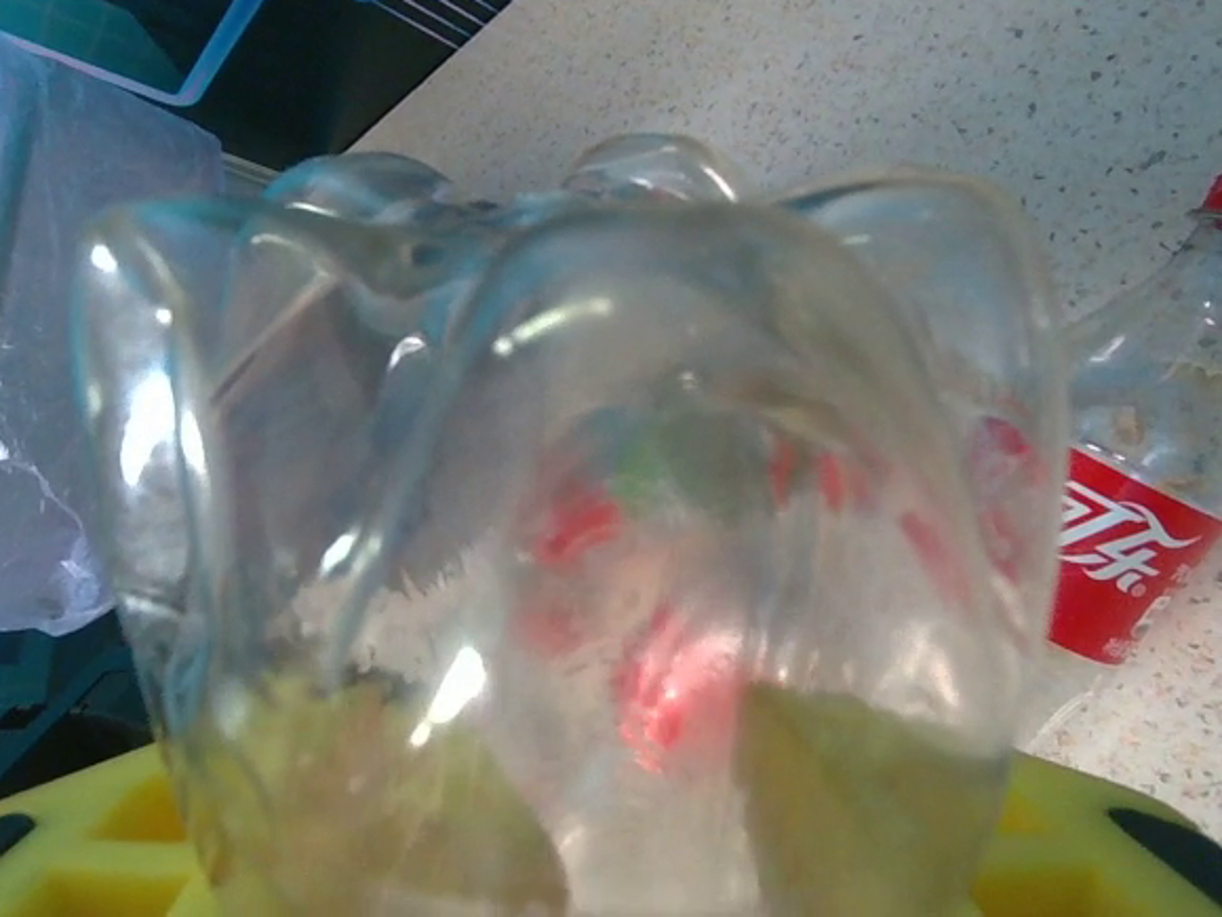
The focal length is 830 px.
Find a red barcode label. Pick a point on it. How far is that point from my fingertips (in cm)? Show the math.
Where the fingertips would meet: at (563, 726), depth ≈ 9.3 cm
Red barcode label: at (1130, 542), depth ≈ 19.8 cm
Forward = object depth - fingertip depth = 19.8 - 9.3 = 10.5 cm
Right of the fingertips ≈ 13.9 cm
Down from the fingertips ≈ -0.5 cm
Straight-line distance = √(forward² + right² + down²) = √(10.5² + 13.9² + (-0.5)²) = 17.4 cm
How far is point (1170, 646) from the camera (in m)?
0.23
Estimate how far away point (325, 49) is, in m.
0.67
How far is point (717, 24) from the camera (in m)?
0.42
